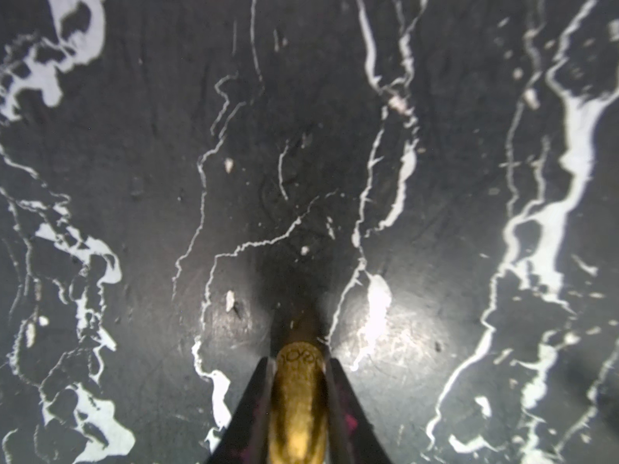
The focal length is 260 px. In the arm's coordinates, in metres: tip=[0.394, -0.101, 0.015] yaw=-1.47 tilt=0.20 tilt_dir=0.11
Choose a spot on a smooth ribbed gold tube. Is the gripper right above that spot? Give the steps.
Smooth ribbed gold tube: pixel (299, 387)
Spot straight below the gripper: (303, 373)
Gap right in the image ≈ 0.000 m
Gap up in the image ≈ 0.007 m, after correcting for the viewing angle (in raw pixels, the point is below the landing spot)
Image right, in the arm's axes = (cos(yaw), sin(yaw)) = (cos(-1.47), sin(-1.47)) = (0.101, -0.995)
Image up, in the arm's axes = (-sin(yaw), cos(yaw)) = (0.995, 0.101)
Move = gap right × image right + gap up × image up = 0.000 × (0.101, -0.995) + 0.007 × (0.995, 0.101) = (0.007, 0.001) m
New position = tip + move = (0.394, -0.101) + (0.007, 0.001) = (0.401, -0.100) m
Length of the move = √(0.007² + 0.001²) = 0.007 m
Lined up (within 0.02 m)? 0.007 < 0.02, so yes
